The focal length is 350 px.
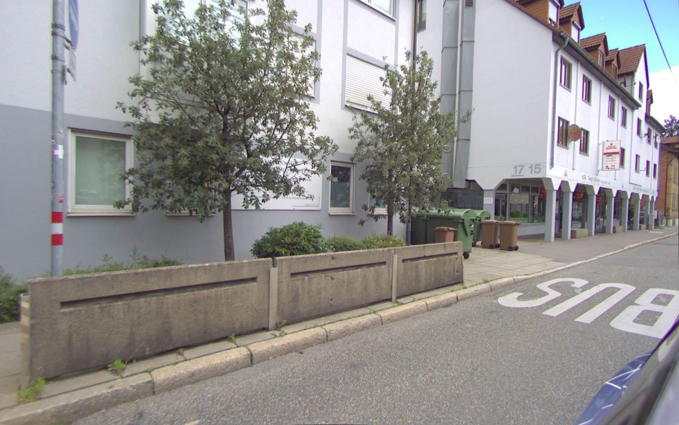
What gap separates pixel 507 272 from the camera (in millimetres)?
7999

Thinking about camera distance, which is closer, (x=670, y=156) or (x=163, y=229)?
(x=163, y=229)

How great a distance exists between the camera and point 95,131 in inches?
234

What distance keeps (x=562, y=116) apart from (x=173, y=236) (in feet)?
59.4

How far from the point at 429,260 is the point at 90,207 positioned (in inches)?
230

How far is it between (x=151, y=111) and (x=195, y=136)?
3.11ft

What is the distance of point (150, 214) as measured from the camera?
21.3ft

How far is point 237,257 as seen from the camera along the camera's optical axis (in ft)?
25.0

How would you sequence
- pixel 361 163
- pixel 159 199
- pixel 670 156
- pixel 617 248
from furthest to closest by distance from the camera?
1. pixel 670 156
2. pixel 617 248
3. pixel 361 163
4. pixel 159 199

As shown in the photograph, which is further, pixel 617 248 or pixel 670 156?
pixel 670 156

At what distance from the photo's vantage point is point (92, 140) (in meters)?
6.19

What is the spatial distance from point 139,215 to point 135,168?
109 centimetres

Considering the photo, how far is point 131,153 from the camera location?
6308 millimetres

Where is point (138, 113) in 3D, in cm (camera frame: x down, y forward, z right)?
(-163, 632, -354)

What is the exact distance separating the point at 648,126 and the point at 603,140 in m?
13.1

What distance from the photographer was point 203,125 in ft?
17.4

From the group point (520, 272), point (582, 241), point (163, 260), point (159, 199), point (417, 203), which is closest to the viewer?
point (159, 199)

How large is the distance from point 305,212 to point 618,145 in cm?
2085

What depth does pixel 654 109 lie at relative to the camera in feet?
110

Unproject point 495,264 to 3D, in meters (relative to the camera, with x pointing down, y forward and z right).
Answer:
(1.44, 9.45, 4.33)

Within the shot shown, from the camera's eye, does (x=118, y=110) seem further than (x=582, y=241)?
No

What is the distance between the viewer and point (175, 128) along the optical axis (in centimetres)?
582

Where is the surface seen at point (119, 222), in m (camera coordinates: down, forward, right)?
(0.24, 6.17, -3.79)
